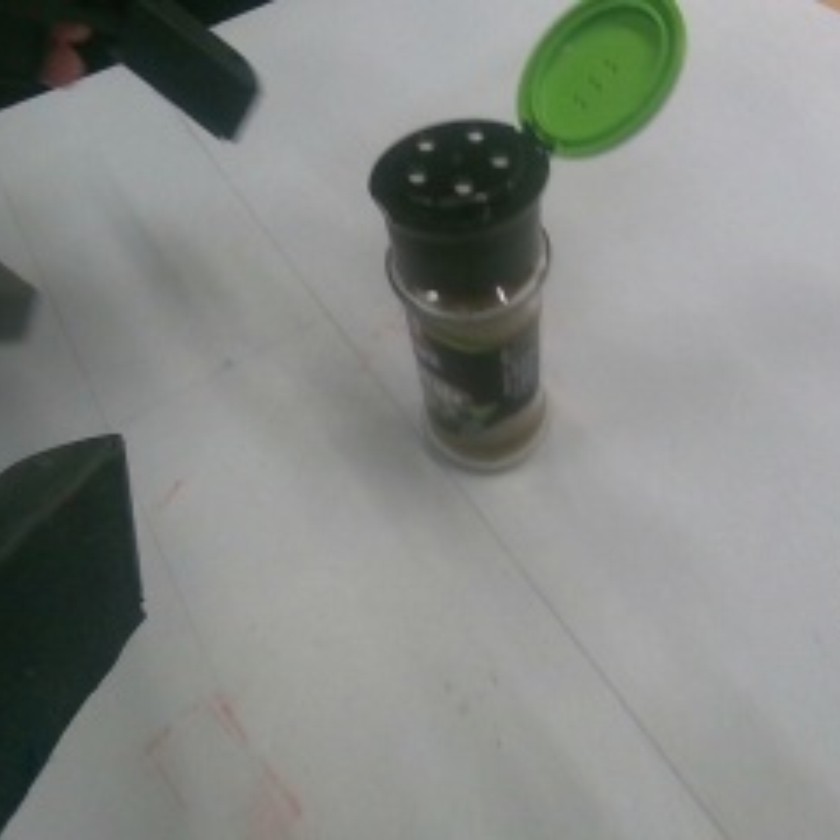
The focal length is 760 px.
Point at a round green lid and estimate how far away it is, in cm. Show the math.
Location: (600, 78)
Opposite edges: (523, 78), (673, 78)
Size in the image = 673 - 523 = 150 px
Real size ≈ 3.6 cm
Depth = focal length * real size / size in the image = 760 * 3.6 / 150 = 18.2 cm
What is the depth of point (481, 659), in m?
0.212
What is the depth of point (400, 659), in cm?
21.5
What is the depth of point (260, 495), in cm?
25.1
